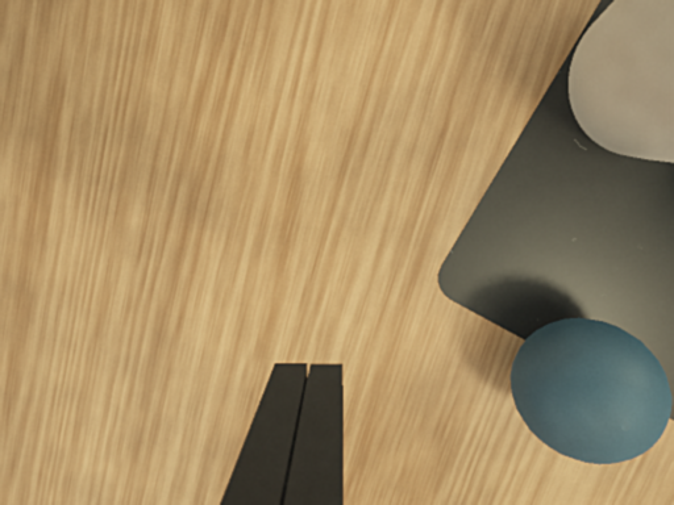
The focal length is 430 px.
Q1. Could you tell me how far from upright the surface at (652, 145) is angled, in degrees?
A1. 4

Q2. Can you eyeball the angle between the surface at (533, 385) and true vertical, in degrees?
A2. 24

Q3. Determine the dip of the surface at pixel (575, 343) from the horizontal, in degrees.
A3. 66

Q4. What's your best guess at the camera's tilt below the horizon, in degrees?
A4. 80

